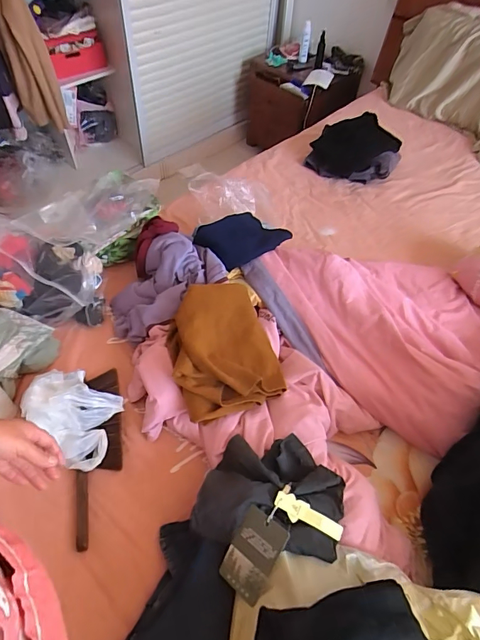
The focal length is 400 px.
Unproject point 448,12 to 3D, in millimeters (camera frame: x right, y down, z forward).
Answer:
(817, -1200, 1576)

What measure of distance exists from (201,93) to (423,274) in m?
1.664

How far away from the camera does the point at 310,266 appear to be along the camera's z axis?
1024 mm

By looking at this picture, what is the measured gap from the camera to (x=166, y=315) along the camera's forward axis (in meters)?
0.916

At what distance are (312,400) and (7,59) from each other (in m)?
1.555

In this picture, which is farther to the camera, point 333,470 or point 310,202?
point 310,202

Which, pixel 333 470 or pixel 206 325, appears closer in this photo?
pixel 333 470

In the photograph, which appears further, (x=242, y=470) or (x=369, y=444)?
(x=369, y=444)

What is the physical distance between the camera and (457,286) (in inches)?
44.03

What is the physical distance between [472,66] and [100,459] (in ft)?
6.373

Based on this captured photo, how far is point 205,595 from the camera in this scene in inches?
25.62

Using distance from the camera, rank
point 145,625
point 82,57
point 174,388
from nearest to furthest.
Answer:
point 145,625 < point 174,388 < point 82,57

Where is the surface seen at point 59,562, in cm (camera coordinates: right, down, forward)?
(-31.8, 42.6, 70.9)

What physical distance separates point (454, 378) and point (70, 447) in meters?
0.795

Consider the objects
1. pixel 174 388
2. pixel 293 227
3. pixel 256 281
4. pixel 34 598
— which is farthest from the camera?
pixel 293 227

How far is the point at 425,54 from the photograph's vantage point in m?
1.685

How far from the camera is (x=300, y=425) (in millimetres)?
778

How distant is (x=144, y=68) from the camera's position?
1814 millimetres

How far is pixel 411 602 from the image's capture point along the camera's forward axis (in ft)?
1.954

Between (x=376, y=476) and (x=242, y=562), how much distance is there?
35.3 centimetres

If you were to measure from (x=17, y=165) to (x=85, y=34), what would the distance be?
0.617m

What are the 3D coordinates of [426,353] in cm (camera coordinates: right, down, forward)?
(41.0, 7.3, 88.8)

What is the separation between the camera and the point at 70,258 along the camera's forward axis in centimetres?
98.8
